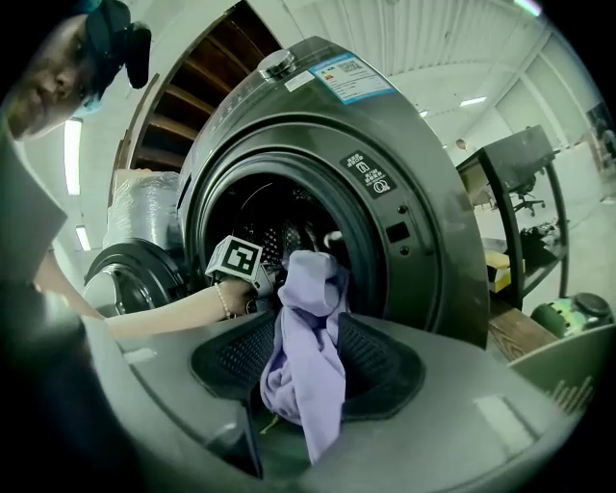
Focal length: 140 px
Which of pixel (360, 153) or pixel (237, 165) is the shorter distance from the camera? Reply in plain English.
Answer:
pixel (360, 153)
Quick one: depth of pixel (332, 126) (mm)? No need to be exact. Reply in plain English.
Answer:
I'd say 132 mm.
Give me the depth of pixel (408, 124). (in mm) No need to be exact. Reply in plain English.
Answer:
100 mm.
